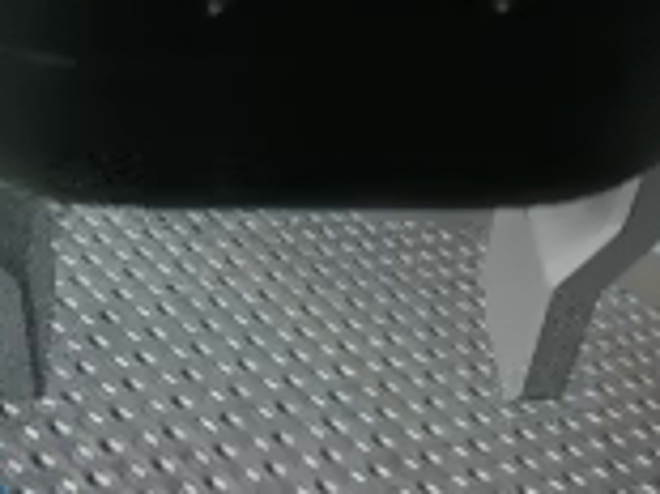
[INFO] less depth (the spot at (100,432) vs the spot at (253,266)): The spot at (100,432)
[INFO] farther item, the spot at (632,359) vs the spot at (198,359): The spot at (632,359)
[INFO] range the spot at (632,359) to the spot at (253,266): 19.6 cm
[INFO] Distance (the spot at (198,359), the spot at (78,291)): 6.2 cm
